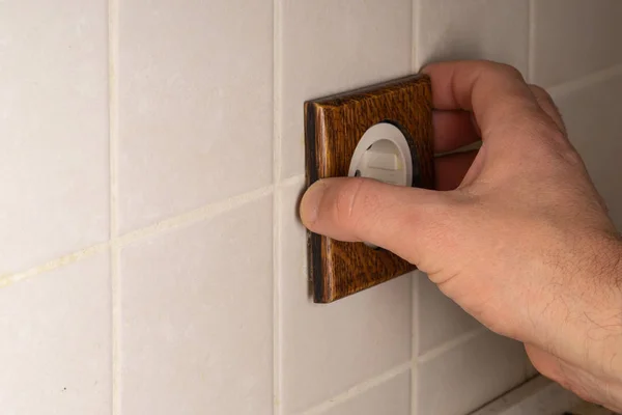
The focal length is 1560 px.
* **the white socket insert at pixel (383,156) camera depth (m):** 0.690
